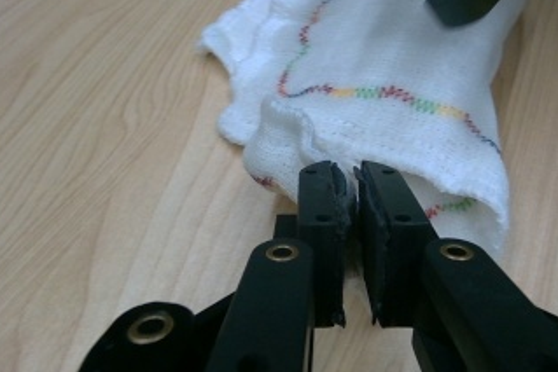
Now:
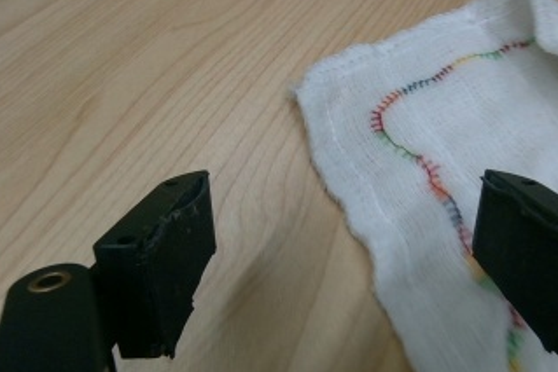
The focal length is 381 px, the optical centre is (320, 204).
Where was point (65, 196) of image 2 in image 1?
[21, 120]
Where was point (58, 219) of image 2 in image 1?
[17, 133]
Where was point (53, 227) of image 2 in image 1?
[14, 138]
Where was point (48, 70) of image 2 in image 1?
[3, 53]
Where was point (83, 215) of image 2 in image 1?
[33, 128]
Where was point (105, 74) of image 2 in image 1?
[43, 48]
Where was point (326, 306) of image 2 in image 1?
[195, 147]
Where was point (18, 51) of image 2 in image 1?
out of view
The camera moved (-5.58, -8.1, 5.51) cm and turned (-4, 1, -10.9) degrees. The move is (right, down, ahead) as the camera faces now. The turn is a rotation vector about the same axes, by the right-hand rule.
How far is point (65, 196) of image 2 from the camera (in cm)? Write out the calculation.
Same point in image 1: (21, 120)
Lens distortion: small
Without the rotation = (21, 120) rotated by (4, -1, 10.9) degrees = (28, 32)
Disparity in y = 32 − 196 = -164 px
Pixels from centre = 32 − 204 = -172 px
Depth = (focal length × move down − pixels from centre × move ahead) / disparity = (381 × (-8.1) − (-172) × 5.51) / (-164) = (-3086.1 − (-947.72)) / (-164) = -2138.38 / (-164) = 13.0 cm
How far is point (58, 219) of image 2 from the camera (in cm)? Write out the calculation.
Same point in image 1: (17, 133)
Lens distortion: small
Without the rotation = (17, 133) rotated by (4, -1, 10.9) degrees = (22, 45)
Disparity in y = 45 − 219 = -174 px
Pixels from centre = 45 − 204 = -159 px
Depth = (focal length × move down − pixels from centre × move ahead) / disparity = (381 × (-8.1) − (-159) × 5.51) / (-174) = (-3086.1 − (-876.09)) / (-174) = -2210.01 / (-174) = 12.7 cm
